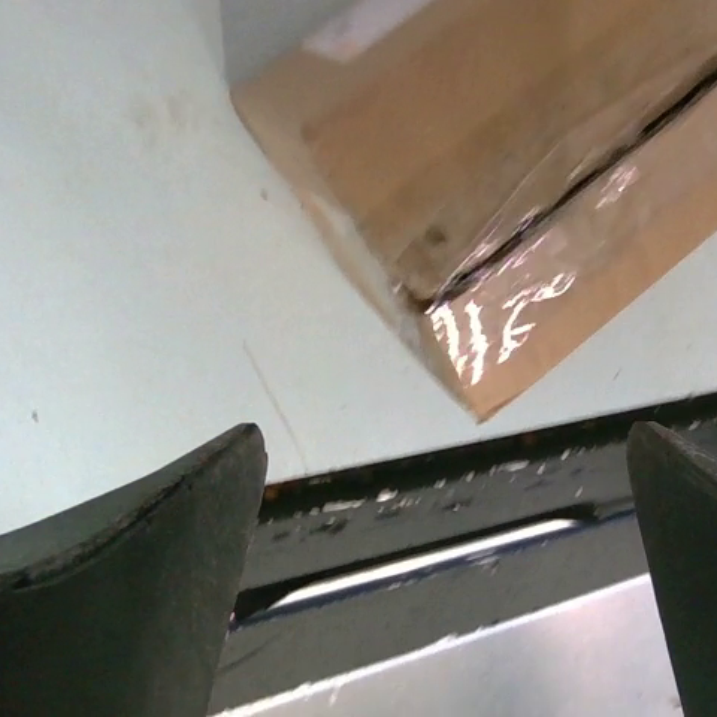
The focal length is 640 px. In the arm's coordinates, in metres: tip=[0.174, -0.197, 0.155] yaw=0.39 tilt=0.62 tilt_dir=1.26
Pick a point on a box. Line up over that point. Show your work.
Box: pixel (629, 185)
Where the gripper would land: (302, 271)
Gap right in the image ≈ 0.064 m
Gap up in the image ≈ 0.050 m
Image right, in the arm's axes = (cos(yaw), sin(yaw)) = (cos(0.39), sin(0.39)) = (0.925, 0.380)
Image up, in the arm's axes = (-sin(yaw), cos(yaw)) = (-0.380, 0.925)
Move = gap right * image right + gap up * image up = 0.064 * (0.925, 0.380) + 0.050 * (-0.380, 0.925) = (0.040, 0.071) m
Target = tip + move = (0.174, -0.197) + (0.040, 0.071) = (0.214, -0.126) m
Distance to move = sqrt(0.040^2 + 0.071^2) = 0.081 m
Lined up before the move (within 0.02 m)? 0.081 >= 0.02, so no
